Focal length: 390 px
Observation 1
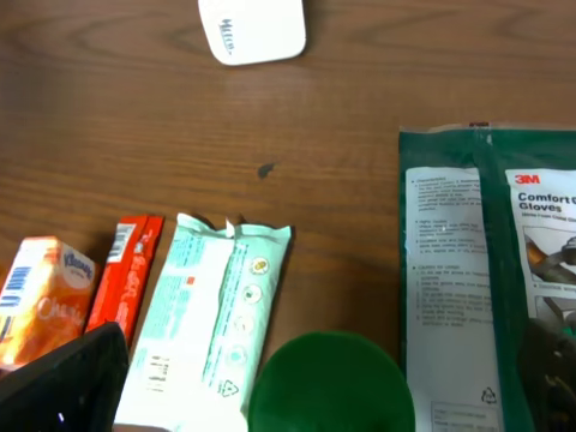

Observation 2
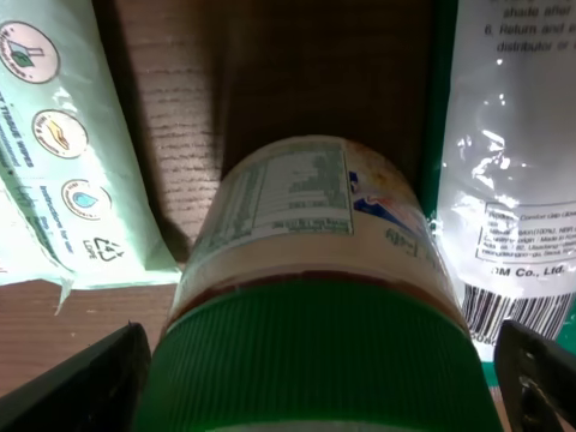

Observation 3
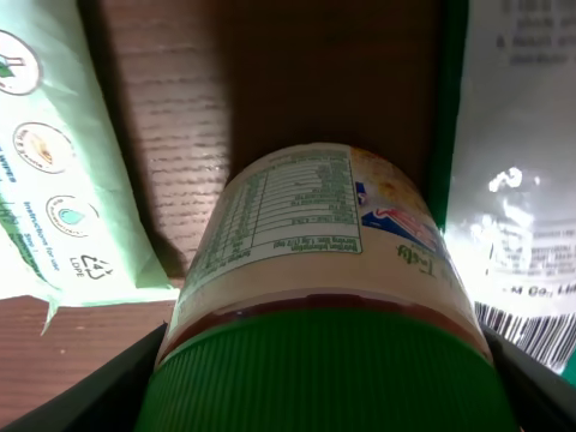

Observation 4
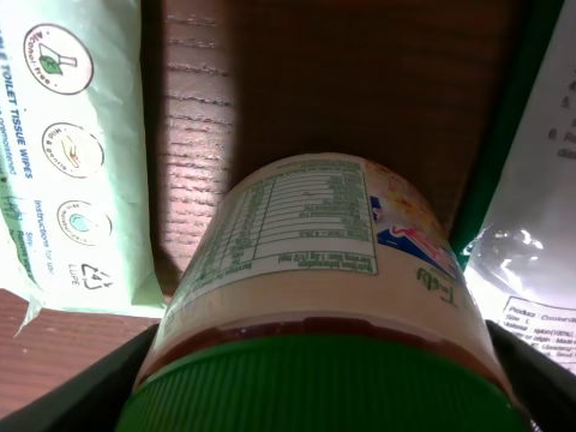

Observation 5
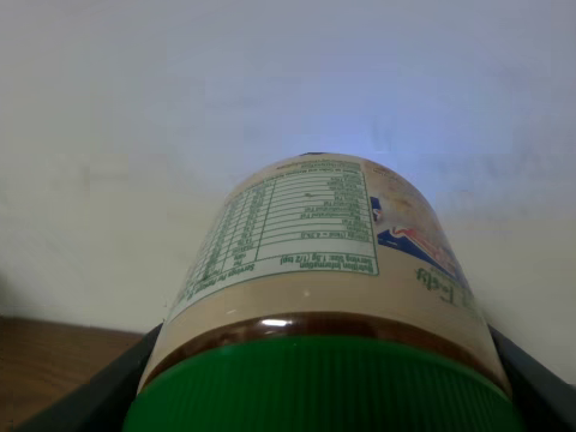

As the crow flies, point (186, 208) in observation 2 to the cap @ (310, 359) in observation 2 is 91 mm.
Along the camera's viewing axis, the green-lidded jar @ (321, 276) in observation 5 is 67 mm out.
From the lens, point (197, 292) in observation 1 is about 248 mm away.
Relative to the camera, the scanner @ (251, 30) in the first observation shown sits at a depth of 345 mm.
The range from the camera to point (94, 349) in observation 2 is 81 mm.
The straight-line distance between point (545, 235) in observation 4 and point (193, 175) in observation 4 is 93 mm.
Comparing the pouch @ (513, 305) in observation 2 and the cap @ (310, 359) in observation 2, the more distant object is the pouch.
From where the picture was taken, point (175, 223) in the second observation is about 137 mm away.
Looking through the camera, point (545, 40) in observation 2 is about 82 mm away.
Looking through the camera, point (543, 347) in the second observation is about 74 mm away.
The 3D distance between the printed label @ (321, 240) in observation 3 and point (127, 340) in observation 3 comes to 125 mm.
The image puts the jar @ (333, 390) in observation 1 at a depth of 152 mm.
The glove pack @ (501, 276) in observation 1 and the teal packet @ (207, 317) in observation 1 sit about 180 mm from each other.
